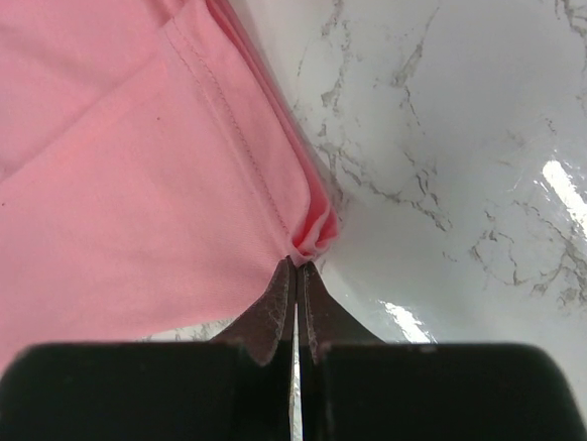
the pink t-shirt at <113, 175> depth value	0.215 m.
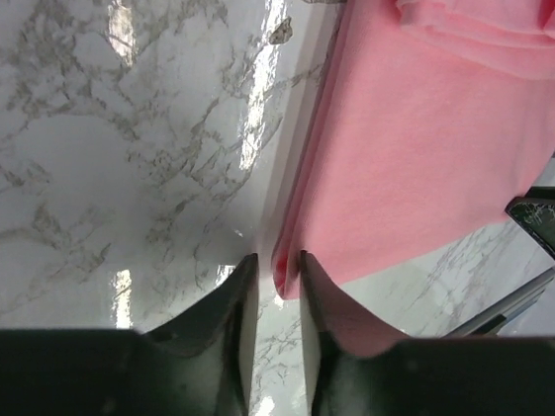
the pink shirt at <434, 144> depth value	0.177 m.
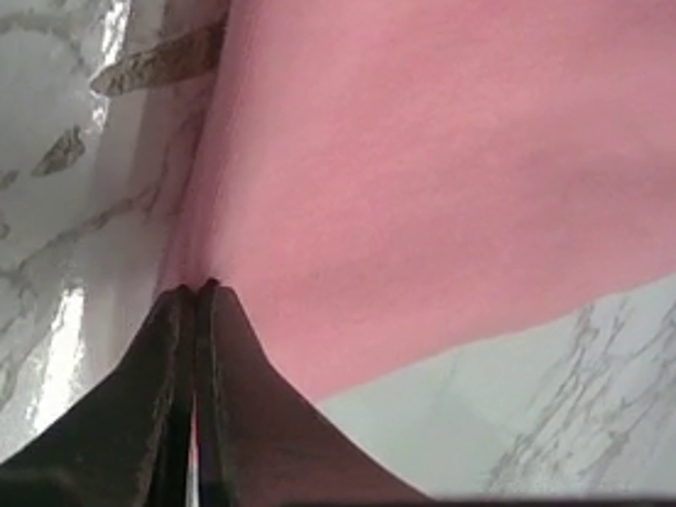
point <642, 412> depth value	0.408 m.
